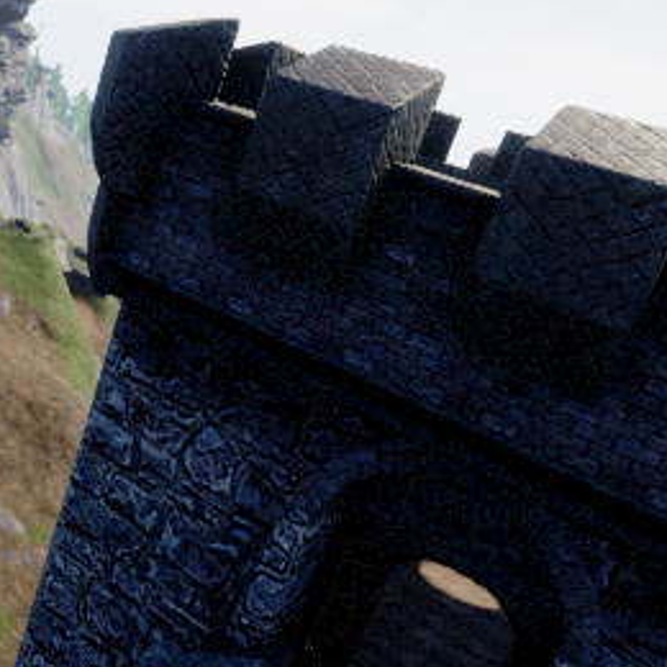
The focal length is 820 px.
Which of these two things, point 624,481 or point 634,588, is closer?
point 624,481

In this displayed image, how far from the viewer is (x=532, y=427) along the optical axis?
8438 millimetres

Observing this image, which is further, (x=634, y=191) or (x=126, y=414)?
(x=126, y=414)

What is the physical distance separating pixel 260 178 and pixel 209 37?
2.01m

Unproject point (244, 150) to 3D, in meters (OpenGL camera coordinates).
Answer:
(-0.96, 1.94, -8.64)

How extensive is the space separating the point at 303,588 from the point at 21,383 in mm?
27173

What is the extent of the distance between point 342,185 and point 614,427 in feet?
10.8

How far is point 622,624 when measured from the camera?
348 inches

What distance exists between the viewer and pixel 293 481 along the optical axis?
9928mm

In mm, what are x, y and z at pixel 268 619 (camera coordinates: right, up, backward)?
(-848, -3462, -10109)

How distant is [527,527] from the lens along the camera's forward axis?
29.4 feet

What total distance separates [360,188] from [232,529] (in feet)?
15.2

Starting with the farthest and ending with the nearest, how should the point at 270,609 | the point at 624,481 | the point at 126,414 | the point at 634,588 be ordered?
the point at 126,414 > the point at 270,609 > the point at 634,588 > the point at 624,481

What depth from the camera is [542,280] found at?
7.74m

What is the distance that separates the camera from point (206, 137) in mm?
9281

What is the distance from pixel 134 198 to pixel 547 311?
4860mm

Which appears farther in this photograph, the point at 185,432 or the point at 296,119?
the point at 185,432

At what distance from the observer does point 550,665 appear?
9808mm

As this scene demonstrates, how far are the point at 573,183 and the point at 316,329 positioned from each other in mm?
2910

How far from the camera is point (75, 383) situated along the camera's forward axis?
3943 cm

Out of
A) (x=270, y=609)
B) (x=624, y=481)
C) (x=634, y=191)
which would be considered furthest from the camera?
(x=270, y=609)

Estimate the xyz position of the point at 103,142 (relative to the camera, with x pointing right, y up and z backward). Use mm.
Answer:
(-2677, 2241, -9212)

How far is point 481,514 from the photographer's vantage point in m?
10.4
